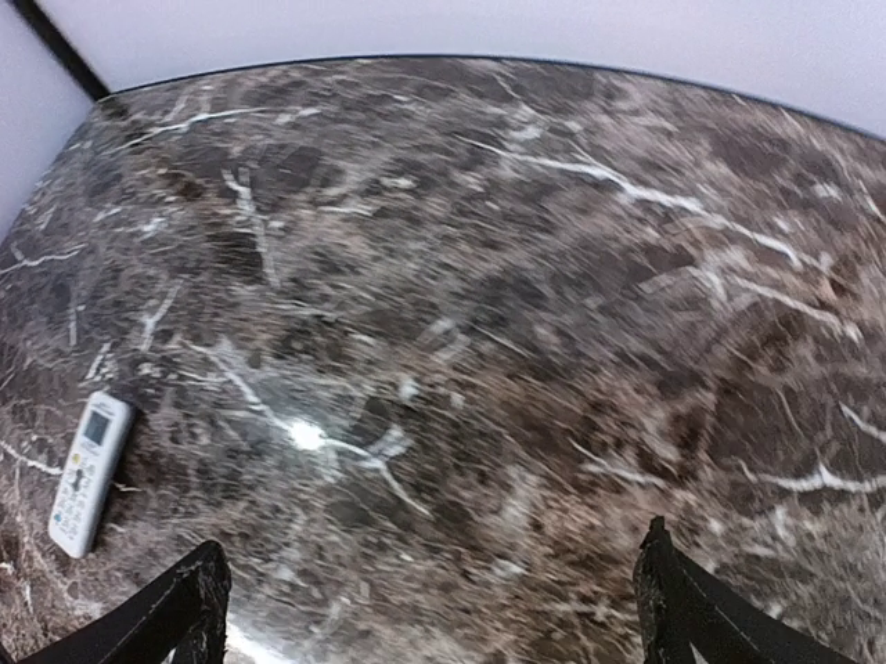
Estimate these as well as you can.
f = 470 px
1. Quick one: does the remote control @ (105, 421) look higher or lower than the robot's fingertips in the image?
Higher.
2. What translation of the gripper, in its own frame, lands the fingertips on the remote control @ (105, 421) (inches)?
Left 9.7 inches, down 4.0 inches and forward 6.9 inches.
